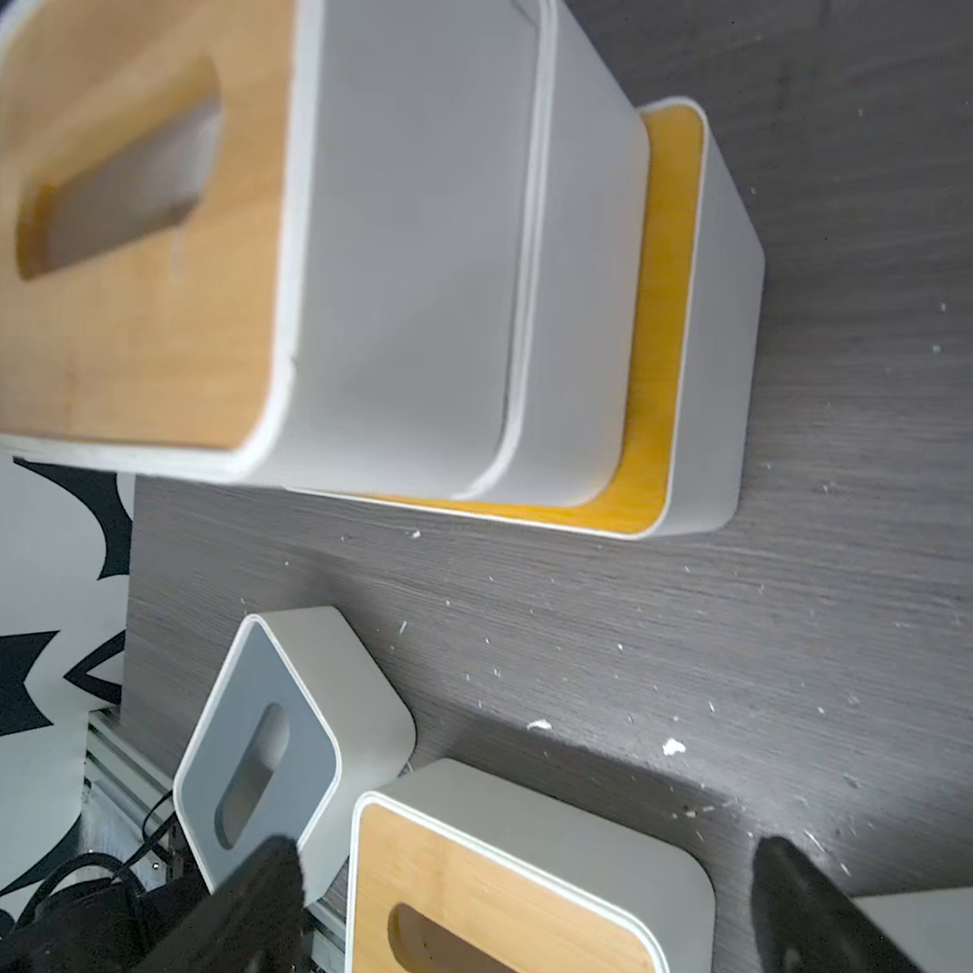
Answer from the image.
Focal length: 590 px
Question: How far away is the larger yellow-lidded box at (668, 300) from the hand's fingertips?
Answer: 15.2 centimeters.

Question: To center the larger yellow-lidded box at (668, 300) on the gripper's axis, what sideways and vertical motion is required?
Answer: Right by 4.1 centimeters, up by 6.6 centimeters.

